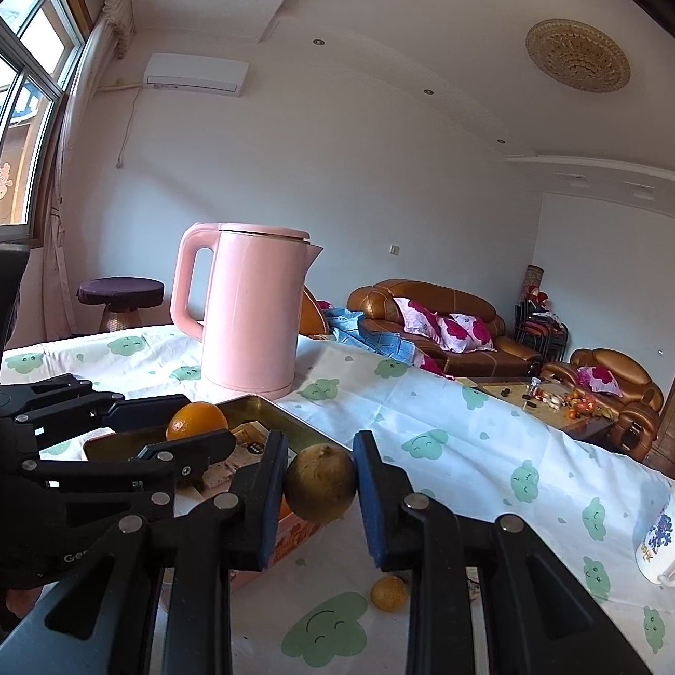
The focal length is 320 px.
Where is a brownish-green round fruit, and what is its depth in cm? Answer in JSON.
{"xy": [320, 479], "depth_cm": 10.0}
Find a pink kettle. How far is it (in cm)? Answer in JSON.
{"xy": [248, 334], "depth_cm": 39.6}
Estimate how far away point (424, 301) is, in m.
2.82
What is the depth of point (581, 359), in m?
2.75
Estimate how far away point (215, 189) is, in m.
2.11
